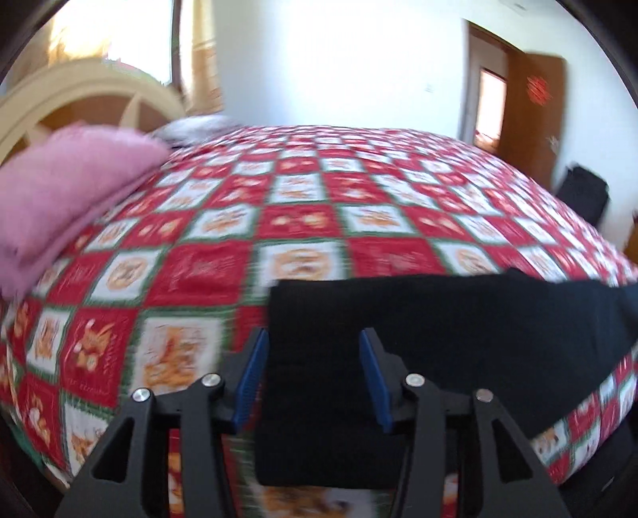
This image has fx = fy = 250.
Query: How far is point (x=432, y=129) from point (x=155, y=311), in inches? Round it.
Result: 107 inches.
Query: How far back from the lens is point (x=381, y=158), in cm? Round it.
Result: 56 centimetres.
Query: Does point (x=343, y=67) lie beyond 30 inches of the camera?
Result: Yes.
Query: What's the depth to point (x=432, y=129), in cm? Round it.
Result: 197 centimetres.
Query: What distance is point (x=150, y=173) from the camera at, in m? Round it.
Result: 0.49 metres.
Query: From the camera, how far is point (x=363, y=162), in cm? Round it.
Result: 52 centimetres.
